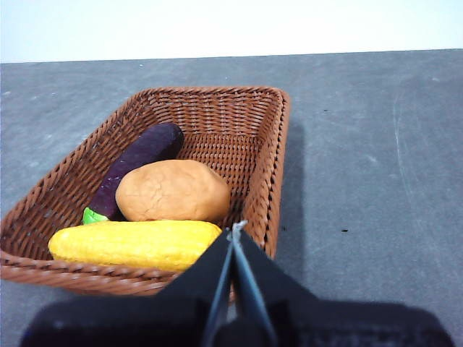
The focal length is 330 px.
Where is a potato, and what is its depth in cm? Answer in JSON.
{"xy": [166, 189], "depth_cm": 23.9}
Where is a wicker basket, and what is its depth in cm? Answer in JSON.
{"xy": [234, 126], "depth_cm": 40.8}
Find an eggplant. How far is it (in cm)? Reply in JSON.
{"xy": [160, 142], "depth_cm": 33.4}
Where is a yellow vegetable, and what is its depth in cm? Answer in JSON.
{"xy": [164, 245], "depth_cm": 21.4}
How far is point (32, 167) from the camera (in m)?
0.397
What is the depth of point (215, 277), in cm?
8.8
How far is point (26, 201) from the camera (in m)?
0.245
